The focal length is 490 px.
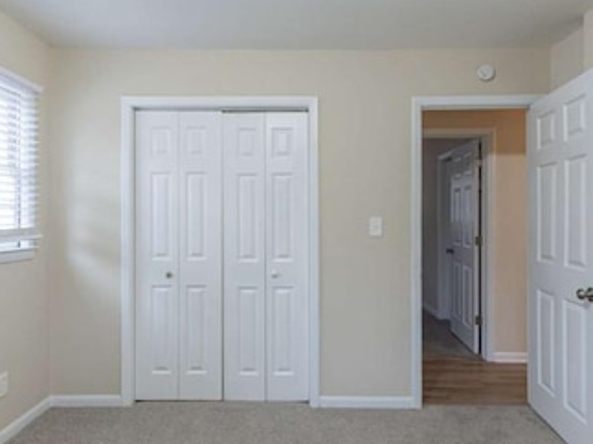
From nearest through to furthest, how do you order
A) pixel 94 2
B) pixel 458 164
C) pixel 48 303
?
pixel 94 2 < pixel 48 303 < pixel 458 164

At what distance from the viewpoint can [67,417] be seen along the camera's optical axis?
3071 millimetres

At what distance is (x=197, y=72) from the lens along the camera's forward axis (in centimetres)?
324

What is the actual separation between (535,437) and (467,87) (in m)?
2.19

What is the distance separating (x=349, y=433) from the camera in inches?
112

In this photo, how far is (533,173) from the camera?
3049 millimetres

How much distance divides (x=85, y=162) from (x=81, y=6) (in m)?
1.04

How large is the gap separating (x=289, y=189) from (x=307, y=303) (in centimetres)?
79

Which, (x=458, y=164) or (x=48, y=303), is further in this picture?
(x=458, y=164)

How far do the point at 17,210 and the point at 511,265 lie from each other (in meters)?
3.91

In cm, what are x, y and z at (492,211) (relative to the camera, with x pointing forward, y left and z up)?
(436, -177, 9)

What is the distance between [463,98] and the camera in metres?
3.21

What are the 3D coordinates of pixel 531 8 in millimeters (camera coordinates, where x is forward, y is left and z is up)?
(2589, -1262, 1149)

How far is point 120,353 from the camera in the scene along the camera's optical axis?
10.7 feet

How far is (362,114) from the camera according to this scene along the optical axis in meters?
3.24

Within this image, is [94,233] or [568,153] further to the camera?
[94,233]

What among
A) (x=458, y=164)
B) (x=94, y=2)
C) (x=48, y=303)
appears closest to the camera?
(x=94, y=2)

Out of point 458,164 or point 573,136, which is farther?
point 458,164

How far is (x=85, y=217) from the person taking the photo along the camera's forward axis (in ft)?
10.7

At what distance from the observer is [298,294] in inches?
131

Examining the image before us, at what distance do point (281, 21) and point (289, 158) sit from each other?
35.8 inches

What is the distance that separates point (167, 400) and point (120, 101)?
6.69ft

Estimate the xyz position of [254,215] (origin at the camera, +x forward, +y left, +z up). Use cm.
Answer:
(333, 29, 5)
